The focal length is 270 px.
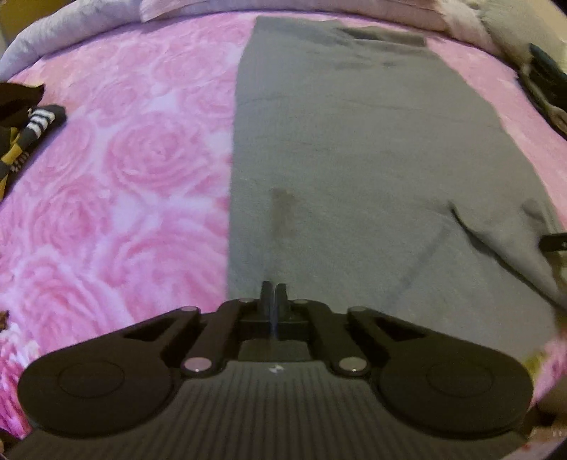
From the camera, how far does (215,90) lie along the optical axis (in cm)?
26.2

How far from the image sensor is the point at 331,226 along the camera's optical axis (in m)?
0.183

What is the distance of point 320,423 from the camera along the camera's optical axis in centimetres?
4.2

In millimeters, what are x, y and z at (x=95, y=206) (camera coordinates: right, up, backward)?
(-154, 18, -186)

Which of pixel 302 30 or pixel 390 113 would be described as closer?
pixel 390 113

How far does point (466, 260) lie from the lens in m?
0.171

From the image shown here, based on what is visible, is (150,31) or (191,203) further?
(150,31)

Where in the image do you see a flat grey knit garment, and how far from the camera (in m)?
(354, 159), 0.216 m

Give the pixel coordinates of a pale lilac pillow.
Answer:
(82, 19)

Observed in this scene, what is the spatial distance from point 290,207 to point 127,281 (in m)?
0.128

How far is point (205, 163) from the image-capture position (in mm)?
207

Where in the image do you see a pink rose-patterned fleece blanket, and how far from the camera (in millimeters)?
(134, 166), 207 millimeters

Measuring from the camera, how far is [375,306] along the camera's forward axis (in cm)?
15.5

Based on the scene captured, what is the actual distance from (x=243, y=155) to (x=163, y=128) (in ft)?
0.310

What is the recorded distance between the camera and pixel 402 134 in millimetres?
238

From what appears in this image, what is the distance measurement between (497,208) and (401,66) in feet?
0.865

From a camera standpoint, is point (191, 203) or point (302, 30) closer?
point (191, 203)

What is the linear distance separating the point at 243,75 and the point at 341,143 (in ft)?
0.515

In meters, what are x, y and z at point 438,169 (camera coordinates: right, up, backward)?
(0.158, 0.057, -0.217)

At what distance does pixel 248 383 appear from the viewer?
54 millimetres
